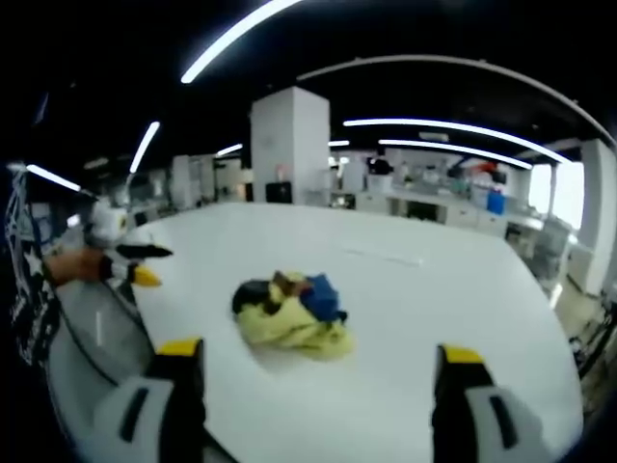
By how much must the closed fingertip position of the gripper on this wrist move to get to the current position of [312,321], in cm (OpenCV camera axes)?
(-1.6, 4.2, 14.1)

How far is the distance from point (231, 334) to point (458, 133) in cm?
691.8

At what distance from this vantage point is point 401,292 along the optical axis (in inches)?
15.82

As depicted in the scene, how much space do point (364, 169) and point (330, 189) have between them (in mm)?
580

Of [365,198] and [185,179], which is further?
[185,179]

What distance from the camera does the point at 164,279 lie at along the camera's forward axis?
452 mm

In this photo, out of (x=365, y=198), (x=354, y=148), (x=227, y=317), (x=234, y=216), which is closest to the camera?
(x=227, y=317)

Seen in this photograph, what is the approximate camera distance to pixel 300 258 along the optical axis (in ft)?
1.91

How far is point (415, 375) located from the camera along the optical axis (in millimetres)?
209

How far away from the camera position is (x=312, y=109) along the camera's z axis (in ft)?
9.32

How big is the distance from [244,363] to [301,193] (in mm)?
3013

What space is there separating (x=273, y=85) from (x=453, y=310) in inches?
139.04

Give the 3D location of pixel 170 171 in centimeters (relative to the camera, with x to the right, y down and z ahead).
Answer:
(-410.6, -225.0, 428.0)

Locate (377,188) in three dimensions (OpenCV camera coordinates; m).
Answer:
(0.795, -0.815, 2.469)

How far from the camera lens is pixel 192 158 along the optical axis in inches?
186.28

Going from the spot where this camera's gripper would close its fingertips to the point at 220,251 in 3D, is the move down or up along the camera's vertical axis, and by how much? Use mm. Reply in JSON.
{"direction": "up", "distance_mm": 55}

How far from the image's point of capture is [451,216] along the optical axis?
195.9 centimetres

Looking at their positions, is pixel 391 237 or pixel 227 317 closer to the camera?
pixel 227 317

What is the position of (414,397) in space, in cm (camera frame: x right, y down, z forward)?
(11.8, 17.8, 17.7)

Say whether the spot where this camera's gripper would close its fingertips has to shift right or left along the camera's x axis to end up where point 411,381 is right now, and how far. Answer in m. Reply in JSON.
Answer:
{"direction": "right", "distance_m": 0.111}

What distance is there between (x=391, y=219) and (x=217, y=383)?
3.566ft

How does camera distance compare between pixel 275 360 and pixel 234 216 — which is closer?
pixel 275 360

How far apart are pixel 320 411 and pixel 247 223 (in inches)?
38.76

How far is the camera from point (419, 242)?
0.70m

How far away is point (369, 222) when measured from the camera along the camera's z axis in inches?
39.53

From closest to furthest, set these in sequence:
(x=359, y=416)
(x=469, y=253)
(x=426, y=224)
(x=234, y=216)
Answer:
(x=359, y=416) → (x=469, y=253) → (x=426, y=224) → (x=234, y=216)

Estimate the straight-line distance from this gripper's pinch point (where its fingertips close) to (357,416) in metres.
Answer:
0.14
